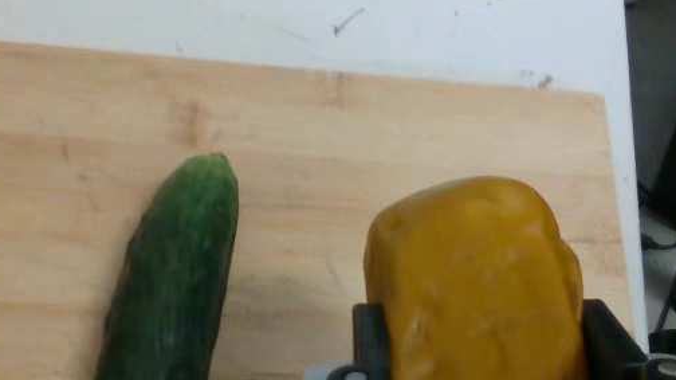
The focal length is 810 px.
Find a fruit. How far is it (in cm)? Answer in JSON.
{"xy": [482, 301], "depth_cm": 17.8}
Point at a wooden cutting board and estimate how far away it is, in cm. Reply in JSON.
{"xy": [40, 145], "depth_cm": 33.9}
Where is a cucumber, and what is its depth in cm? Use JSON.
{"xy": [165, 320], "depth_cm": 27.9}
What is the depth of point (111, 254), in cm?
32.3
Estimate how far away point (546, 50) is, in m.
0.420
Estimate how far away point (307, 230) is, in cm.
33.9
